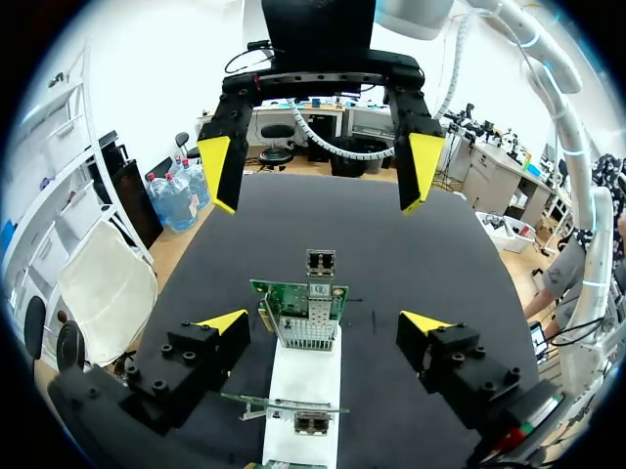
d(the surface at 317,205, the surface at 193,282):
0.301m
the surface at 313,292 / the surface at 296,141 distance:
2.836m
the surface at 296,141 or the surface at 313,292 farther away:
The surface at 296,141
far object the surface at 317,205 vs the surface at 368,330:
The surface at 317,205
the surface at 193,282 distance from viewpoint:
0.291m
the surface at 390,363 camera depth:
0.219m
